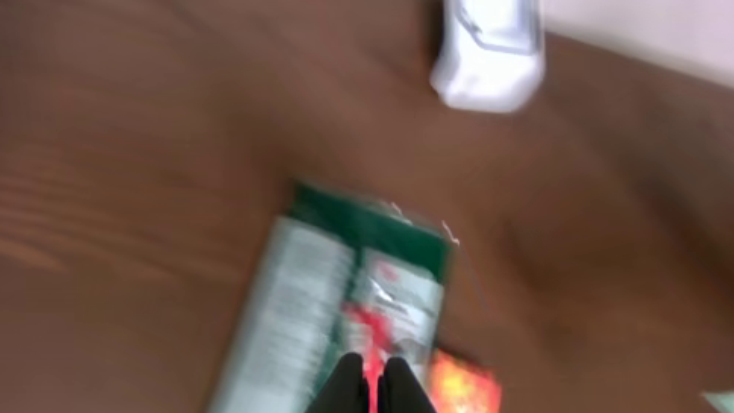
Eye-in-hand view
Measured in 3D, the distance from the spot at <119, 138> to the spot at <187, 134> is 5 cm.
The distance from the camera to the spot at <119, 138> comes out to 37 cm.
Along the camera's viewing axis, the spot at <473, 178> is 46 cm out.
